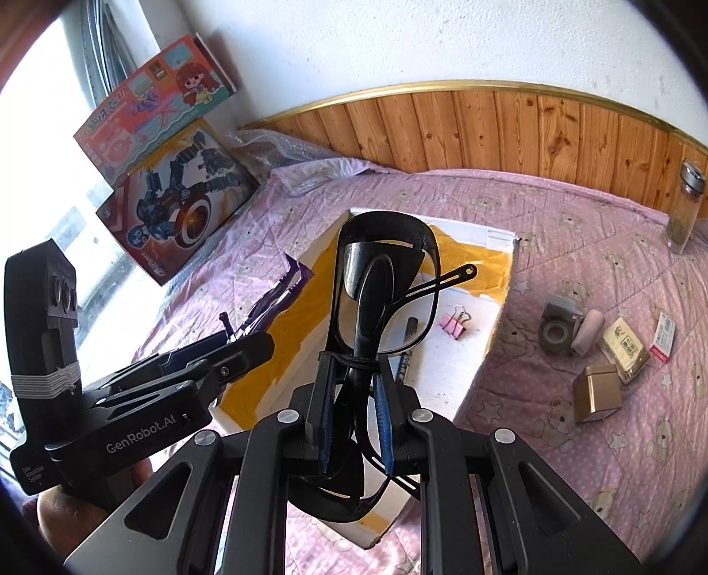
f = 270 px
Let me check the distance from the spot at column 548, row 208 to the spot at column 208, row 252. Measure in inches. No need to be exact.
~32 in

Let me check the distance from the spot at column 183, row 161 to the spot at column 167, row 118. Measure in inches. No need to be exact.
~6 in

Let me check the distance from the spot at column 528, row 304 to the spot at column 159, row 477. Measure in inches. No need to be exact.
~16 in

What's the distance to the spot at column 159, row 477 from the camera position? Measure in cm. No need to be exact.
~4 cm

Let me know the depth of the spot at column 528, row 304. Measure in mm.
~313 mm

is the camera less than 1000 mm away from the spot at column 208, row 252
Yes

